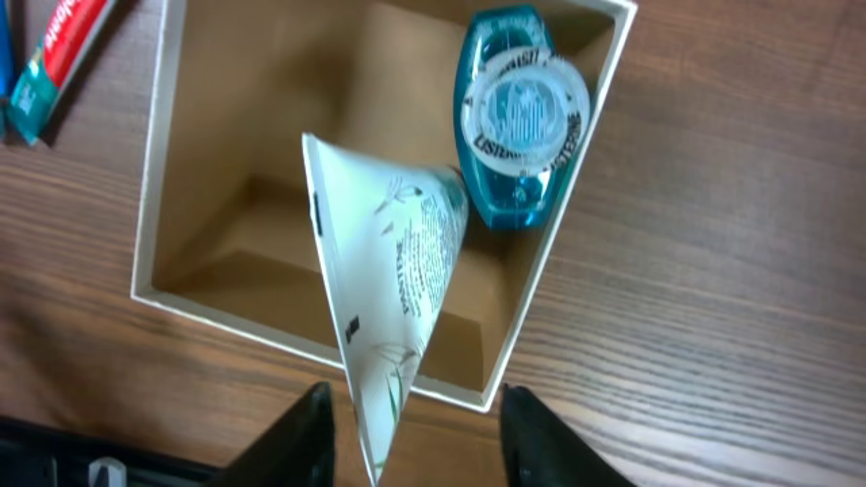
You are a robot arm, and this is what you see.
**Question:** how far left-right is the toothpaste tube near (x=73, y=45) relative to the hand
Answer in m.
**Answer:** Probably 0.229 metres left.

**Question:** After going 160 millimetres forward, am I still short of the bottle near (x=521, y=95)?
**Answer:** no

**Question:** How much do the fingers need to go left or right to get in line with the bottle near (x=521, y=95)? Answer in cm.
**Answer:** Best guess: 3.0 centimetres right.

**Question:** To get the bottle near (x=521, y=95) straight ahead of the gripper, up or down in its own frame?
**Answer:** It's up.

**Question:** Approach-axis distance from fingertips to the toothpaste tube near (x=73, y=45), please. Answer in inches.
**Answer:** 9.1 inches in the pointing direction.

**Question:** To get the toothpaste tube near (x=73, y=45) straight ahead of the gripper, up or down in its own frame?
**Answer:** You'd move up.

